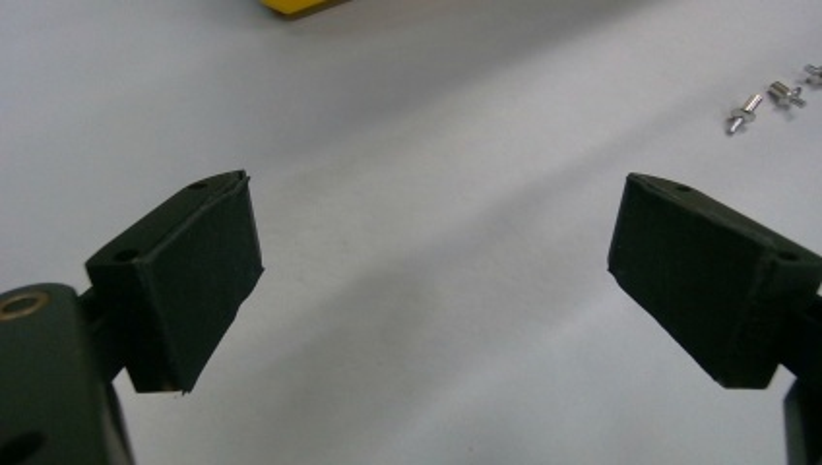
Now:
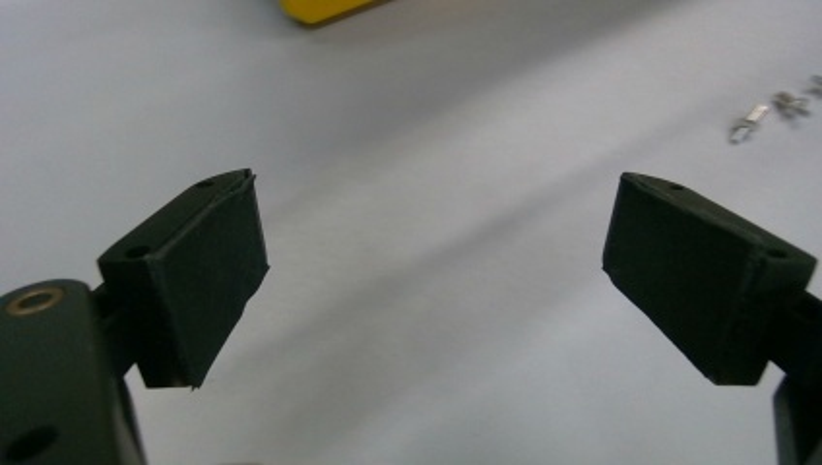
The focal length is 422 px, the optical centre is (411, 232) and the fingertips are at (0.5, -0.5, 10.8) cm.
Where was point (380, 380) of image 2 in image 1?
[370, 386]
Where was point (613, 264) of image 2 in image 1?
[619, 266]
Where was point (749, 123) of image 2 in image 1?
[744, 114]
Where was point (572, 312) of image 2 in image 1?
[572, 312]
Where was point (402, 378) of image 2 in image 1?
[392, 384]
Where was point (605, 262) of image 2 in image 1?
[611, 264]
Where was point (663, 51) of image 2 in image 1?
[655, 42]
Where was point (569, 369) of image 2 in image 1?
[569, 372]
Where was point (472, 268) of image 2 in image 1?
[463, 267]
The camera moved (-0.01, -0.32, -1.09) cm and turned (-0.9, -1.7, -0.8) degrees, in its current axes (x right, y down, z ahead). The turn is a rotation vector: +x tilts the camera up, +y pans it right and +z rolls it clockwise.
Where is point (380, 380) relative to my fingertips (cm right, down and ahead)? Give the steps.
Match in image 1: (370, 386)
Lens distortion: small
Without the rotation = (370, 386) rotated by (0.9, 1.7, 0.8) degrees = (381, 378)
Disparity in y = 378 - 380 = -2 px, too small to triangulate
Depth: about 14.8 cm
Right of the camera = (x - centre x) * depth / focal length = (380 - 411) * 14.8 / 422 = -1.1 cm
Down from the camera = (y - centre y) * depth / focal length = (380 - 232) * 14.8 / 422 = 5.2 cm
Offset = (right, down, depth) - fingertips = (-1.1, 5.2, 14.8) - (0.5, -0.5, 10.8) = (-1.6, 5.7, 4.0) cm
Would the fingertips close on that exact spot? no
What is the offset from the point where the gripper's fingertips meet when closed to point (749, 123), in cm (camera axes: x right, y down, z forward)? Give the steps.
Match in image 1: (744, 114)
Lens distortion: small
Without the rotation = (744, 114) rotated by (0.9, 1.7, 0.8) degrees = (768, 109)
Disparity in x = 768 - 749 = 19 px
Pixels from centre = 768 - 411 = 357 px
Depth = (focal length * move right - pixels from centre * move ahead) / disparity = (422 * (-0.01) - 357 * (-1.09)) / 19 = (-4.22 - (-389.13)) / 19 = 384.91 / 19 = 20.3 cm
Right of the camera: about 16.5 cm
Down from the camera: about -5.3 cm
Offset = (right, down, depth) - fingertips = (16.5, -5.3, 20.3) - (0.5, -0.5, 10.8) = (16.0, -4.8, 9.5) cm
Would the fingertips close on that exact spot? no
